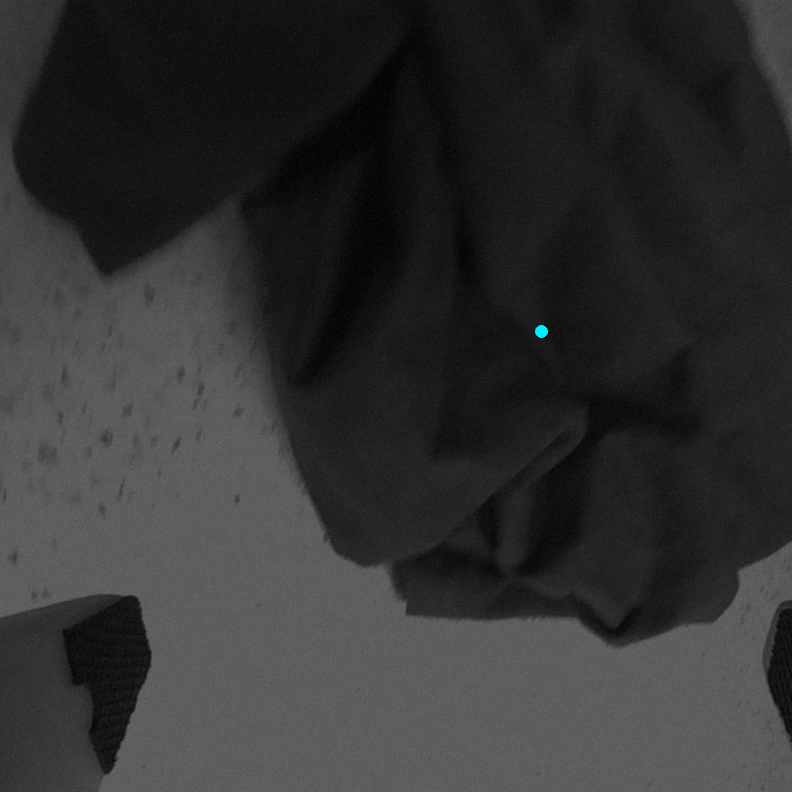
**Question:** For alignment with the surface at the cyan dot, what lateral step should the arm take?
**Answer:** It's 1.1 in right.

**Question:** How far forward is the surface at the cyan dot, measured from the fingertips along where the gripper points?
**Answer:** Still 5.0 in.

